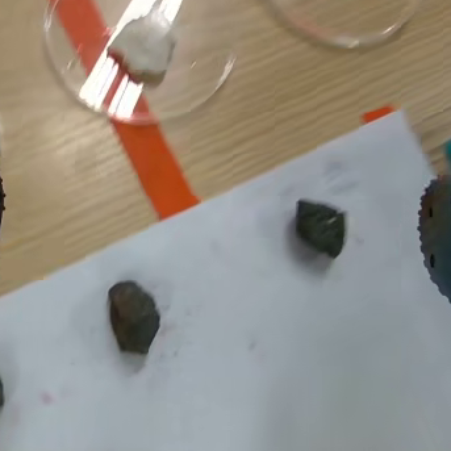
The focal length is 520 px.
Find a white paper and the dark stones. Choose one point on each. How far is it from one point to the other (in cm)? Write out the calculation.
White paper: at (254, 387), depth ≈ 21.5 cm
Dark stones: at (133, 314), depth ≈ 19.7 cm
Gap in the image plane ≈ 6.1 cm
Depth gap = 21.5 - 19.7 = 1.8 cm
Straight-line distance = √(gap in the image plane² + depth gap²) = √(6.1² + 1.8²) = 6.4 cm
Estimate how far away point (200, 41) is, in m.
0.26
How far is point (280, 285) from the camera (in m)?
0.23
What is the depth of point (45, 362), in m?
0.21
